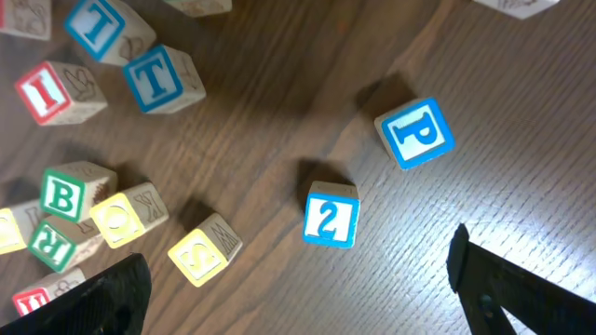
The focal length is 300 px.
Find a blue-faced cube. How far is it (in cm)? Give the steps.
Position in the image: (413, 128)
Endpoints: (386, 146), (444, 120)
Span in the image = sqrt((444 - 386)^2 + (146 - 120)^2) = 64 px
True span: about 3.2 cm
Depth = focal length * true span / span in the image = 300 * 3.2 / 64 = 15.0 cm
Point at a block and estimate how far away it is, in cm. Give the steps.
Position in the image: (160, 73)
Endpoints: (134, 95), (194, 65)
Span in the image = sqrt((194 - 134)^2 + (95 - 65)^2) = 67 px
True span: about 4.1 cm
Depth = focal length * true span / span in the image = 300 * 4.1 / 67 = 18.4 cm
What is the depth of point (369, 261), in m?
0.204
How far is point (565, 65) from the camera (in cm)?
16.8
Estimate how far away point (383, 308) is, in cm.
20.9
